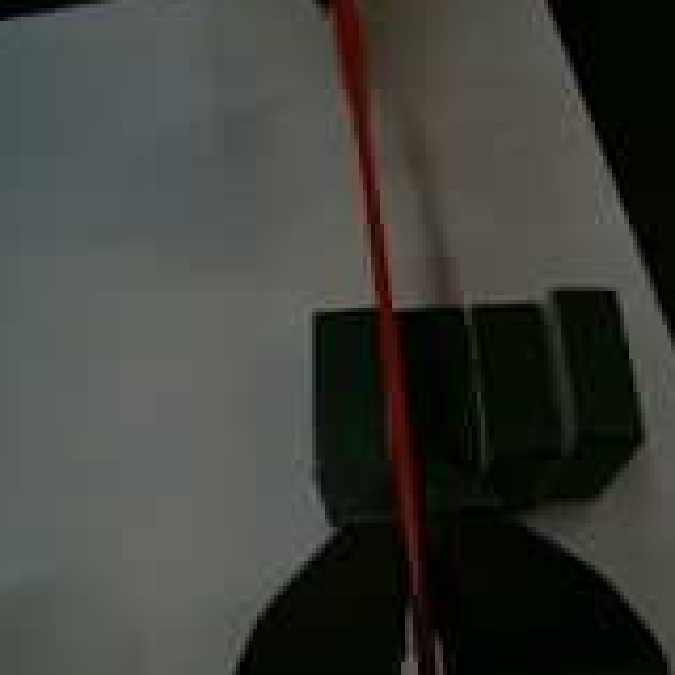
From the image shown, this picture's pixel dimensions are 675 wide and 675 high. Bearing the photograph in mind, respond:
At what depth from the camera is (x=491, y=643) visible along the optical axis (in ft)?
0.248

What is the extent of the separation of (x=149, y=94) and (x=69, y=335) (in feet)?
0.259

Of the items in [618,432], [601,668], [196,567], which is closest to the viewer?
[601,668]

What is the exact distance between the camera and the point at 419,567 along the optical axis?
10.9 cm

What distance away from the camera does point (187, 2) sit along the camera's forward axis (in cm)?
27.2

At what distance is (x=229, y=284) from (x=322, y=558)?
13.3cm

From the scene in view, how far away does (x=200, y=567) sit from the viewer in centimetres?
18.6

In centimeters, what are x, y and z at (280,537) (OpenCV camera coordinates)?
(-1.6, 4.3, 18.5)

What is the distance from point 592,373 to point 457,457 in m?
0.036

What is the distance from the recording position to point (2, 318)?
8.72 inches

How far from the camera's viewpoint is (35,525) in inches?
7.67

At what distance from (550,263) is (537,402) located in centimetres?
7.5

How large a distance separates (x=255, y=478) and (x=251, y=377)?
2.6 cm

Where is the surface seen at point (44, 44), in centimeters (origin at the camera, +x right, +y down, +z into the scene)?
(-11.2, -8.4, 26.6)

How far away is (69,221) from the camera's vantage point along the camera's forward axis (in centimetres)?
23.5

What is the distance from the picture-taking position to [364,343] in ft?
0.520

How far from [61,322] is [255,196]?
0.233 feet

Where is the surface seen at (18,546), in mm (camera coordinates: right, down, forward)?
(-92, 45, 193)

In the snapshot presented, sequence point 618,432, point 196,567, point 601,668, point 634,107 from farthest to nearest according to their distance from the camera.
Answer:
point 634,107 → point 196,567 → point 618,432 → point 601,668

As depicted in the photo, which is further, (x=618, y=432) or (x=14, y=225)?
(x=14, y=225)

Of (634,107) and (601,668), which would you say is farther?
(634,107)

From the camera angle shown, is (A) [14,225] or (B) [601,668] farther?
(A) [14,225]

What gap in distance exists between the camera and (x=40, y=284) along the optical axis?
0.741ft
